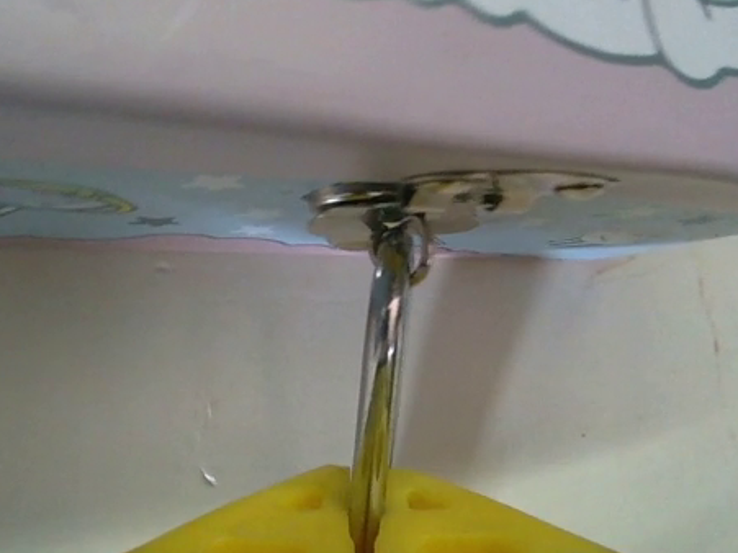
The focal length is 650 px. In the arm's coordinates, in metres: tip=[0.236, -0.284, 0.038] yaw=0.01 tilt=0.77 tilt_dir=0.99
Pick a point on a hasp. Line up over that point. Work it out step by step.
Hasp: at (462, 200)
Going straight down, the gripper lands at: (303, 475)
Gap right in the picture ~ -0.004 m
Gap up in the picture ~ 0.037 m
Picture right, in the arm's axes = (cos(yaw), sin(yaw)) = (cos(0.01), sin(0.01)) = (1.000, 0.010)
Picture up, in the arm's axes = (-sin(yaw), cos(yaw)) = (-0.010, 1.000)
Move = gap right * picture right + gap up * picture up = -0.004 * (1.000, 0.010) + 0.037 * (-0.010, 1.000) = (-0.004, 0.037) m
Target = tip + move = (0.236, -0.284) + (-0.004, 0.037) = (0.232, -0.247) m
Distance to move = sqrt((-0.004)**2 + 0.037**2) = 0.037 m
Lined up before moving (within 0.02 m)? 0.037 >= 0.02, so no
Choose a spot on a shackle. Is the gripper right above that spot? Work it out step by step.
Shackle: at (382, 359)
Going straight down, the gripper lands at: (303, 475)
Gap right in the picture ~ -0.006 m (measured in the arm's xy plane; from this camera angle, the point appears right of the landing spot)
Gap up in the picture ~ 0.020 m
Picture right, in the arm's axes = (cos(yaw), sin(yaw)) = (cos(0.01), sin(0.01)) = (1.000, 0.010)
Picture up, in the arm's axes = (-sin(yaw), cos(yaw)) = (-0.010, 1.000)
Move = gap right * picture right + gap up * picture up = -0.006 * (1.000, 0.010) + 0.020 * (-0.010, 1.000) = (-0.006, 0.020) m
Target = tip + move = (0.236, -0.284) + (-0.006, 0.020) = (0.230, -0.264) m
Distance to move = sqrt((-0.006)**2 + 0.020**2) = 0.021 m
Lined up (within 0.02 m)? 0.021 >= 0.02, so no
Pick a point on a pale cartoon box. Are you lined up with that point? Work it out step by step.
Pale cartoon box: at (323, 31)
Going straight down, the gripper lands at: (303, 475)
Gap right in the picture ~ -0.030 m (measured in the arm's xy plane; from this camera angle, the point appears right of the landing spot)
Gap up in the picture ~ 0.041 m
Picture right, in the arm's axes = (cos(yaw), sin(yaw)) = (cos(0.01), sin(0.01)) = (1.000, 0.010)
Picture up, in the arm's axes = (-sin(yaw), cos(yaw)) = (-0.010, 1.000)
Move = gap right * picture right + gap up * picture up = -0.030 * (1.000, 0.010) + 0.041 * (-0.010, 1.000) = (-0.030, 0.041) m
Target = tip + move = (0.236, -0.284) + (-0.030, 0.041) = (0.206, -0.243) m
Distance to move = sqrt((-0.030)**2 + 0.041**2) = 0.051 m
Lined up (within 0.02 m)? 0.051 >= 0.02, so no
